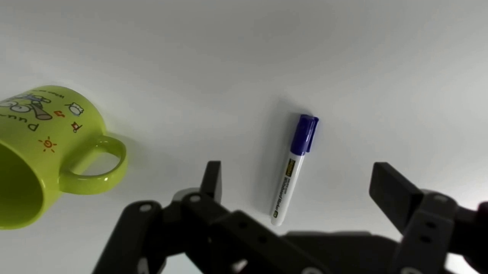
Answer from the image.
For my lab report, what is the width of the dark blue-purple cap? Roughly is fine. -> 0.02 m
